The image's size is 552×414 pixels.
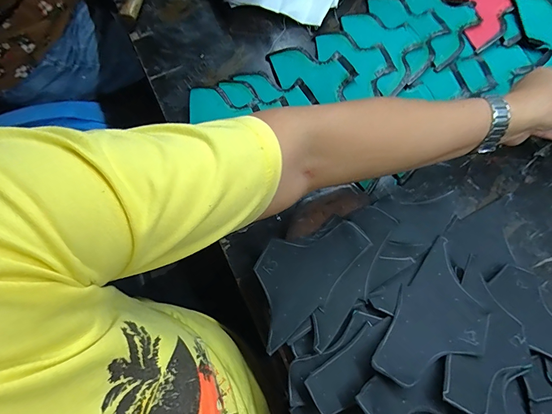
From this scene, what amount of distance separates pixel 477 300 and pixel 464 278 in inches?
0.93

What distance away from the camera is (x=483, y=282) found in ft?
1.157

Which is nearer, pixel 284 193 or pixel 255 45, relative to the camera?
pixel 284 193

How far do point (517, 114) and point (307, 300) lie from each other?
259mm

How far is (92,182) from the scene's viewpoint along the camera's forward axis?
165 millimetres

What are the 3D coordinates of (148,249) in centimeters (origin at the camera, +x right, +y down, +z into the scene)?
(-7.4, 2.5, 19.8)

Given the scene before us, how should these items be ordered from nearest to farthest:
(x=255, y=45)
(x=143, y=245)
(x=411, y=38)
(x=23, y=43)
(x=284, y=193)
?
1. (x=143, y=245)
2. (x=284, y=193)
3. (x=411, y=38)
4. (x=255, y=45)
5. (x=23, y=43)

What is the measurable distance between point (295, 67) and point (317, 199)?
19.4 cm

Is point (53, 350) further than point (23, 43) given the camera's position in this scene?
No

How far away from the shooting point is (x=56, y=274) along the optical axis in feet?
0.497

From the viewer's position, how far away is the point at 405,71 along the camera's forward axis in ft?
1.420

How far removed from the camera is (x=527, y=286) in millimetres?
361

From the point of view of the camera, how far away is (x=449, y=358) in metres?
0.306

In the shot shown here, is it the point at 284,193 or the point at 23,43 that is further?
the point at 23,43

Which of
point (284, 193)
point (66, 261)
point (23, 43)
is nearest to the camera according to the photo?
point (66, 261)

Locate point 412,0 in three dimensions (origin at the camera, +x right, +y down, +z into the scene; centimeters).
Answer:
(19.9, -30.1, 49.8)

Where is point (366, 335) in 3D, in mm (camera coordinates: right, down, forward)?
(85, 121, 322)

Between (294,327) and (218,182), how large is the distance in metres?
0.179

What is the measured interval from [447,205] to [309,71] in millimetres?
246

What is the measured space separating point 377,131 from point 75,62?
0.662 m

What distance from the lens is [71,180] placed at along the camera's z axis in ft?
0.523

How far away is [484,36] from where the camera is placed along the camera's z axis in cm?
45.2

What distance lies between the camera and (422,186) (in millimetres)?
415
